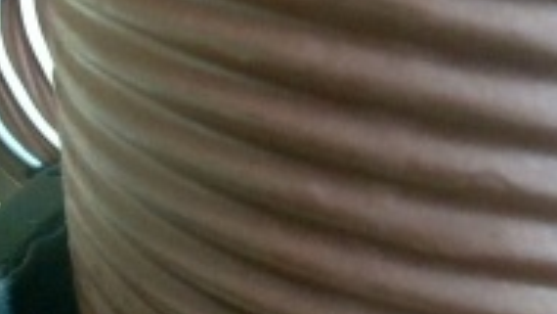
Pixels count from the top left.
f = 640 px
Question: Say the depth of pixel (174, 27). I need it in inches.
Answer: 1.9 in, roughly.

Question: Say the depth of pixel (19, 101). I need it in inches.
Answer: 8.7 in, roughly.

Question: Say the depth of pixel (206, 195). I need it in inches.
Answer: 2.0 in, roughly.

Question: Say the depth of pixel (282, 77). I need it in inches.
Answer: 1.8 in, roughly.

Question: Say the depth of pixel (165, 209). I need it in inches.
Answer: 2.1 in, roughly.

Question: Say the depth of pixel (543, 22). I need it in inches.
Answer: 1.6 in, roughly.

